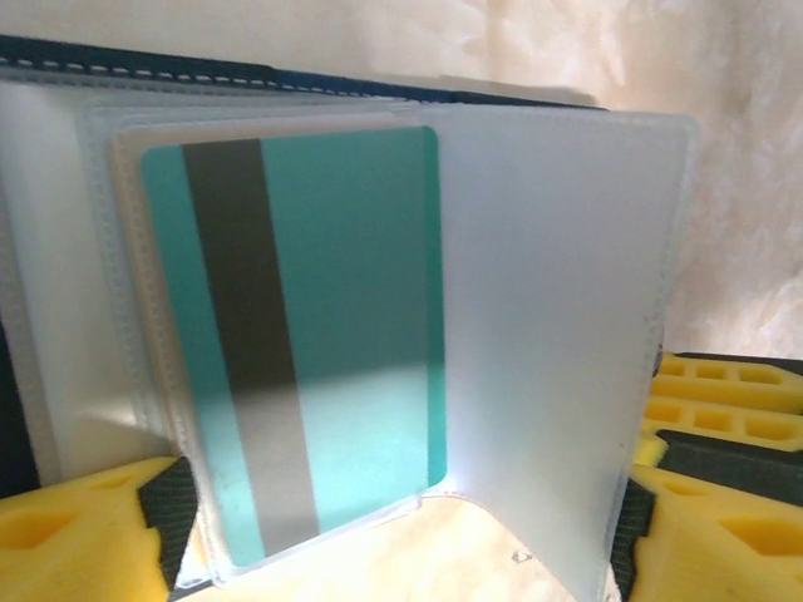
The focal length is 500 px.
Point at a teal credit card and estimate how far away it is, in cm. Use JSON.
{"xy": [299, 241], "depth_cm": 9.1}
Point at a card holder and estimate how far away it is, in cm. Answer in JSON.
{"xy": [550, 237], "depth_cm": 8.3}
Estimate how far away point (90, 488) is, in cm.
7.7
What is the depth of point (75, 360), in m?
0.081
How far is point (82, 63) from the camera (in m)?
0.076
